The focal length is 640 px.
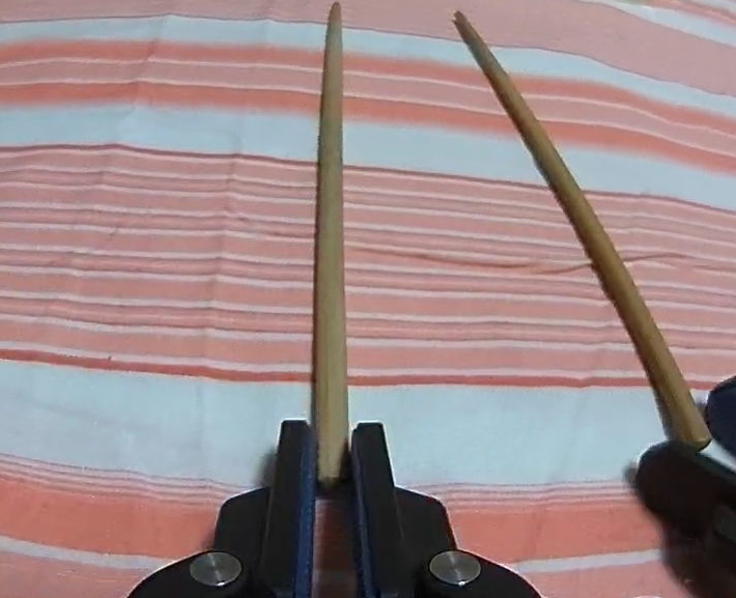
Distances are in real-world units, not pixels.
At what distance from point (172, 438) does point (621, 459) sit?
0.10 meters

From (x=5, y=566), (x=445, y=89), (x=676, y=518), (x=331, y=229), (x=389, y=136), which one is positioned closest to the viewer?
(x=5, y=566)

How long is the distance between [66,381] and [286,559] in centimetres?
7.5

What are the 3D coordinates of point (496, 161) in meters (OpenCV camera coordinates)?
(0.044, -0.046, 0.210)

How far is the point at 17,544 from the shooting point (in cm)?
10.2

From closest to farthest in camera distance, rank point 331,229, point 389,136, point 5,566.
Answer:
point 5,566
point 331,229
point 389,136

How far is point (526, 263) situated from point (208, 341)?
90 mm

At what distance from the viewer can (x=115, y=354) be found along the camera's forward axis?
0.446ft

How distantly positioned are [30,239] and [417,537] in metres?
0.13

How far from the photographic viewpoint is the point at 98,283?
0.488ft

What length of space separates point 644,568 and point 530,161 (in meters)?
0.14

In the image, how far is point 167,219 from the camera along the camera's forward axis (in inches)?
6.62

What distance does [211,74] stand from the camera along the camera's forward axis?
0.22 m

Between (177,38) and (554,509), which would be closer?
(554,509)

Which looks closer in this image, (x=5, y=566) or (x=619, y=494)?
(x=5, y=566)

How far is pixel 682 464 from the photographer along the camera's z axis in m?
0.12

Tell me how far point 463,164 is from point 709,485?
12.9 cm

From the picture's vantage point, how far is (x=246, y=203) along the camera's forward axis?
17.7 centimetres

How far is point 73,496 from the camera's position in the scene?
0.11 metres

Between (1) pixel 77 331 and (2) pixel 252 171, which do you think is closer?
(1) pixel 77 331

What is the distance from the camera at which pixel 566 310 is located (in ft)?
0.55

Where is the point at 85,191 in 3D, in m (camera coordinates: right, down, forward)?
(-0.081, -0.031, 0.171)

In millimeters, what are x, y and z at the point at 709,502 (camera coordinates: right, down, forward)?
(71, 42, 114)
